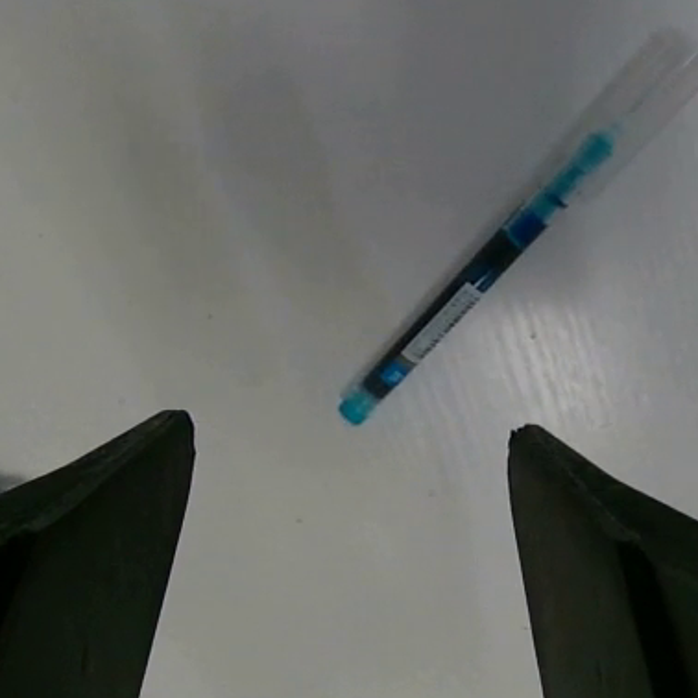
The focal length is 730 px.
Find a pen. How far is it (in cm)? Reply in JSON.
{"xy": [669, 71], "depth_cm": 18.6}
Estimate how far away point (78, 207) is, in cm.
22.2
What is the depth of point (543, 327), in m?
0.217
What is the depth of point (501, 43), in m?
0.189
